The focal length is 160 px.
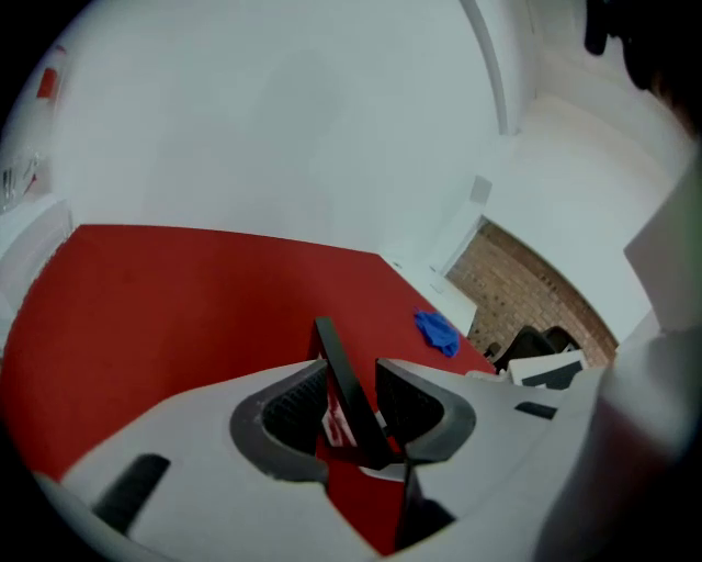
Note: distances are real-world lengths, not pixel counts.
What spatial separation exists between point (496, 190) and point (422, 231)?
2.828 ft

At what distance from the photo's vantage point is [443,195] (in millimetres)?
934

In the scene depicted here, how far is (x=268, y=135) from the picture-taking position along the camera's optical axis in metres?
0.31

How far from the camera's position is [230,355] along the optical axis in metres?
0.19

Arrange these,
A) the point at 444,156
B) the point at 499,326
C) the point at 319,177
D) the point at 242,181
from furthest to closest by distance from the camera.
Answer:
the point at 499,326 > the point at 444,156 > the point at 319,177 > the point at 242,181

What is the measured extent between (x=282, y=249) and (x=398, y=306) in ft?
1.39

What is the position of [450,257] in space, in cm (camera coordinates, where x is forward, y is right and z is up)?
(141.1, 92.2, 21.1)

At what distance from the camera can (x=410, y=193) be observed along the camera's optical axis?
2.475ft

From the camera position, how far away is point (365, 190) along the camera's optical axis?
1.970 ft

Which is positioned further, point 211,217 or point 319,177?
point 319,177

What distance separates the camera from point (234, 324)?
233mm

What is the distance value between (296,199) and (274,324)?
391 millimetres

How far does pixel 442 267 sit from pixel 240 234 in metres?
1.58

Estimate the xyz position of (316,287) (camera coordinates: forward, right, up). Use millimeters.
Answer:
(422, -91, -18)

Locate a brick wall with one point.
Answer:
(525, 288)

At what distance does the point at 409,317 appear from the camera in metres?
0.53

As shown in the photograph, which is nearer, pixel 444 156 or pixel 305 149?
pixel 305 149

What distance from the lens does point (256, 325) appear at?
0.833 ft
